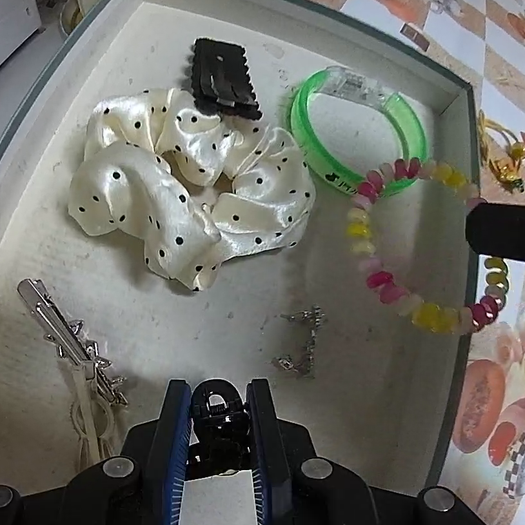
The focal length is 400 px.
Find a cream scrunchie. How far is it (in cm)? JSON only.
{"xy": [127, 188], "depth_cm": 12.5}
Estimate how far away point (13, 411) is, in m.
0.146
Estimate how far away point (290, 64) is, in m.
0.199
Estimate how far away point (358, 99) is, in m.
0.197
